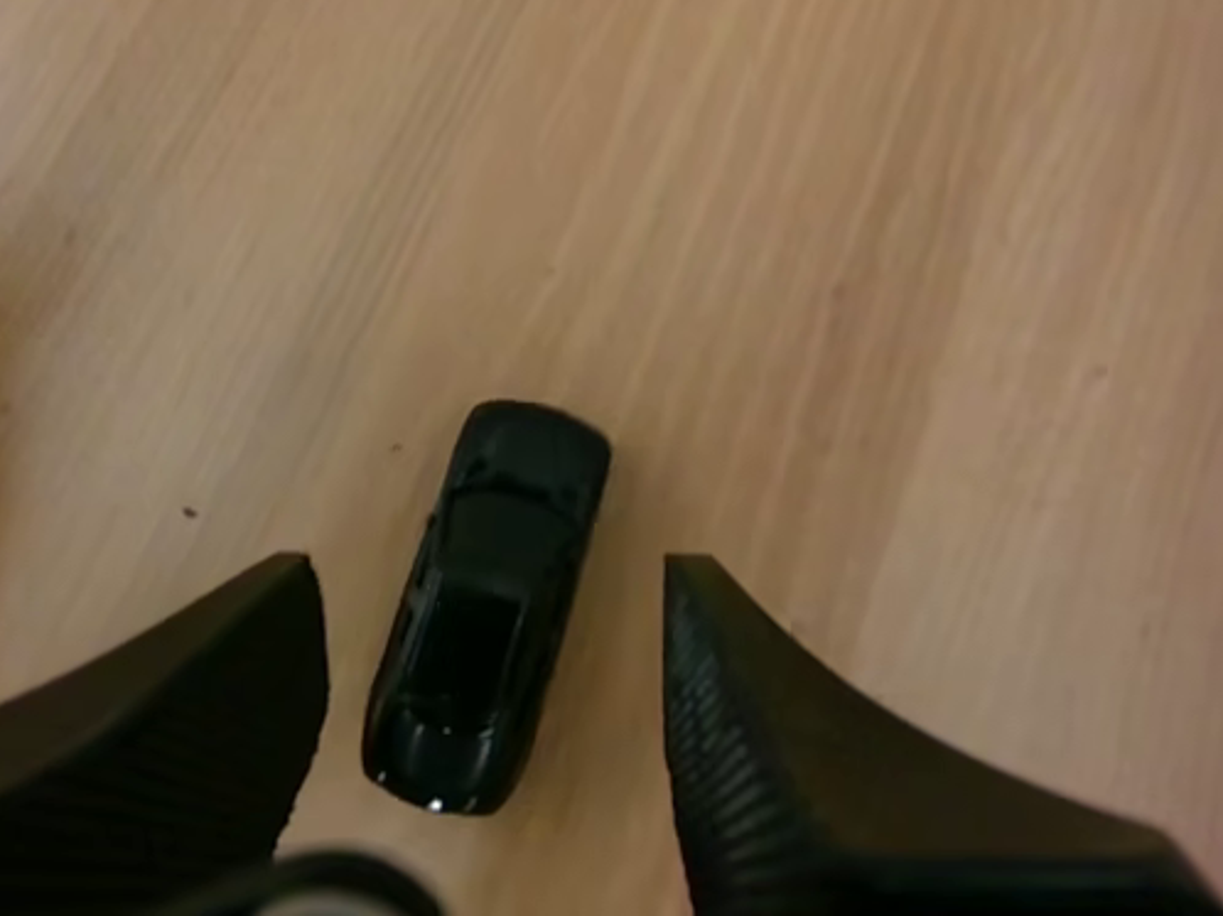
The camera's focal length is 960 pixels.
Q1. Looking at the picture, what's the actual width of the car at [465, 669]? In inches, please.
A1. 1.1 inches

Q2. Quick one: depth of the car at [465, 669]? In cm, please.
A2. 14.9 centimetres

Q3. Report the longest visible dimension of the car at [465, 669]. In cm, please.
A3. 6.7 centimetres

